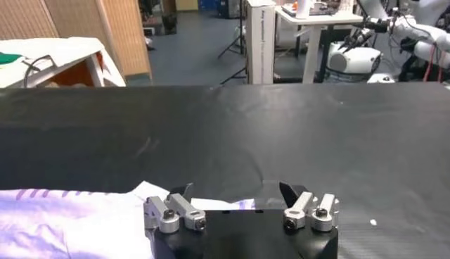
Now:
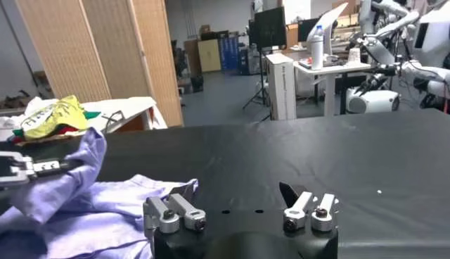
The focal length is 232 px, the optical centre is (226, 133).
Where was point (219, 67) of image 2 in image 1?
[195, 7]
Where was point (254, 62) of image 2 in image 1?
[234, 3]
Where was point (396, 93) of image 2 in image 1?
[378, 52]
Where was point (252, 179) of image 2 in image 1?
[195, 180]
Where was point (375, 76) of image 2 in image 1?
[363, 31]
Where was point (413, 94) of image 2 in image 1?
[393, 54]
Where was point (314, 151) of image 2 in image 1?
[288, 138]
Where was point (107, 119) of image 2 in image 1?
[28, 66]
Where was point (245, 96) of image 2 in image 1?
[221, 43]
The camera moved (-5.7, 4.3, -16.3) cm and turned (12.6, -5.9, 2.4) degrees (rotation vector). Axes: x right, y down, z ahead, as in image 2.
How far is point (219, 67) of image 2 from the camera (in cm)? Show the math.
In image 1: (195, 7)
Lens distortion: small
Corrected for the turn = (195, 7) rotated by (-12.6, 5.9, -2.4) degrees = (217, 68)
Shift in x = 217 - 219 = -2 px, too small to triangulate
Estimated depth ≈ 738.8 cm
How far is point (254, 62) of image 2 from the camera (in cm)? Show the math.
In image 1: (234, 3)
Lens distortion: small
Corrected for the turn = (234, 3) rotated by (-12.6, 5.9, -2.4) degrees = (252, 62)
Shift in x = 252 - 254 = -2 px, too small to triangulate
Estimated depth ≈ 621.2 cm
